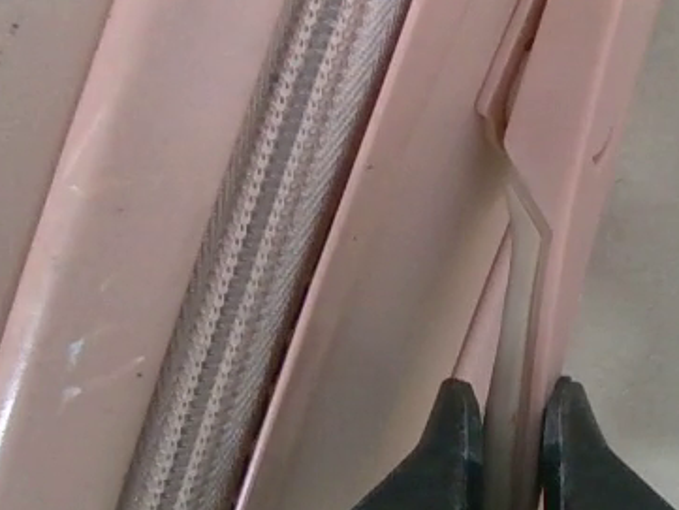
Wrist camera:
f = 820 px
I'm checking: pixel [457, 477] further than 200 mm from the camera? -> no
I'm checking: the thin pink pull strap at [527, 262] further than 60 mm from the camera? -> yes
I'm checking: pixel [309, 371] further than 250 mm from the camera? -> no
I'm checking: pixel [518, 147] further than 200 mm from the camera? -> no
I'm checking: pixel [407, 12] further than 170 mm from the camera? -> no
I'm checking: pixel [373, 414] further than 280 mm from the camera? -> no
